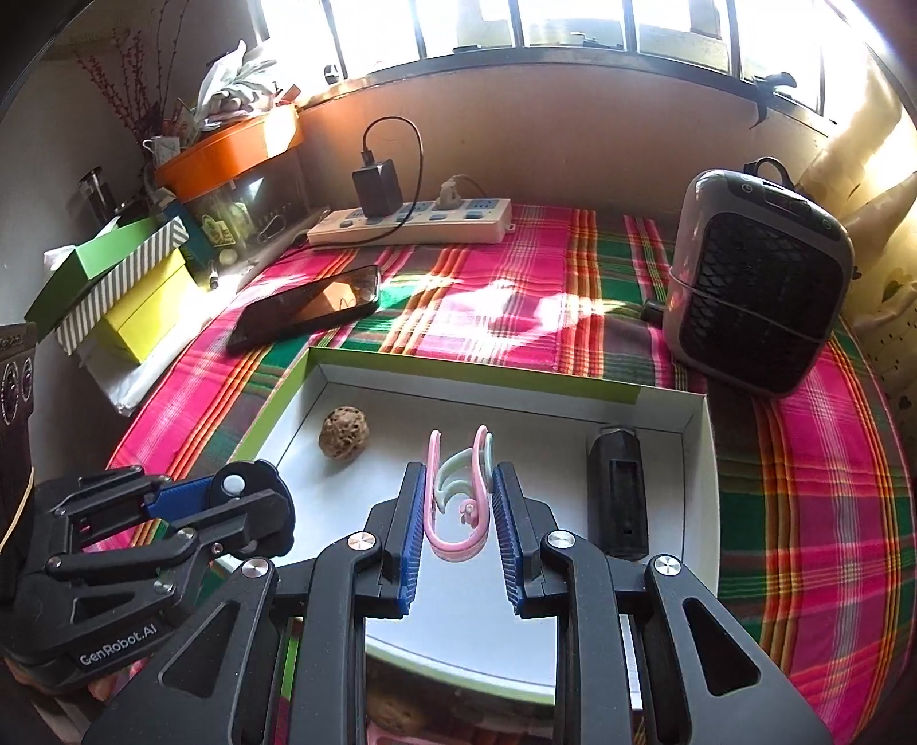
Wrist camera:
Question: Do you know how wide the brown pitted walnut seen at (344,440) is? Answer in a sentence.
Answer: I'd put it at 26 millimetres.

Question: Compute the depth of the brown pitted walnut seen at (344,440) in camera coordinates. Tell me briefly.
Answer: Approximately 182 millimetres.

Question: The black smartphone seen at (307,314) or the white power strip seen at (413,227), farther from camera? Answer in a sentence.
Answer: The white power strip is further away.

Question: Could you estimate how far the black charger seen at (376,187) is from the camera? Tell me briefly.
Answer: 353 millimetres or so.

